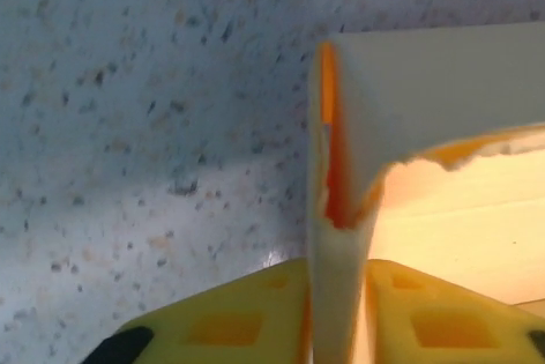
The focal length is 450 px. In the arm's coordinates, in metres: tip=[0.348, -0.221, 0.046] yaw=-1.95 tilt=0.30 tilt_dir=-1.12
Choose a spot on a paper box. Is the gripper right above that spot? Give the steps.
Paper box: at (519, 105)
Spot straight below the gripper: (315, 210)
Offset right in the picture ≈ 0.026 m
Offset up in the picture ≈ 0.040 m
Picture right, in the arm's axes = (cos(yaw), sin(yaw)) = (cos(-1.95), sin(-1.95)) = (-0.370, -0.929)
Picture up, in the arm's axes = (-sin(yaw), cos(yaw)) = (0.929, -0.370)
Move = offset right × picture right + offset up × picture up = 0.026 × (-0.370, -0.929) + 0.040 × (0.929, -0.370) = (0.028, -0.039) m
Goal = tip + move = (0.348, -0.221) + (0.028, -0.039) = (0.376, -0.260) m
Distance to move = √(0.028² + (-0.039)²) = 0.048 m
Lined up (within 0.02 m)? 0.048 ≥ 0.02, so no
